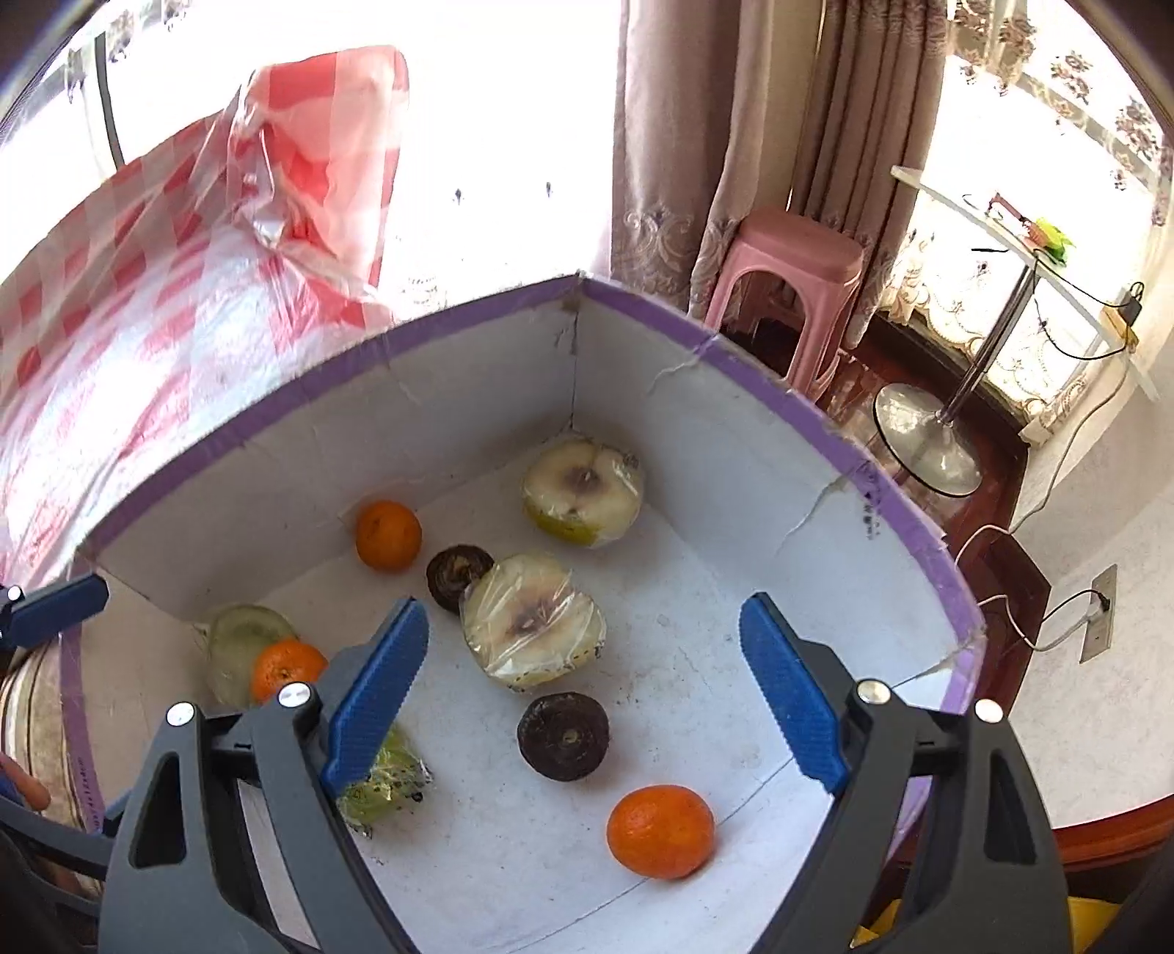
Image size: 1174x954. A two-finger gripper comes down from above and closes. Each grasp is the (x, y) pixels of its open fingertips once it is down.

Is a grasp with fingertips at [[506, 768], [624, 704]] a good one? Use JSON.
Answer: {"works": true}

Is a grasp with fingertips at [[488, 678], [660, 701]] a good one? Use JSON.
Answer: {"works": false, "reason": "slips"}

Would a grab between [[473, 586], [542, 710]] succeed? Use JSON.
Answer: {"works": false, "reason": "blocked"}

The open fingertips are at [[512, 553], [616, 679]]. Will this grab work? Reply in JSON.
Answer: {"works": true}

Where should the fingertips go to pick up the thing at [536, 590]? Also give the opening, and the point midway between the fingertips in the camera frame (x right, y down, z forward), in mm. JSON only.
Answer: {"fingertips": [[453, 652], [616, 605]], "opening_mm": 84, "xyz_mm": [-25, 72, 212]}

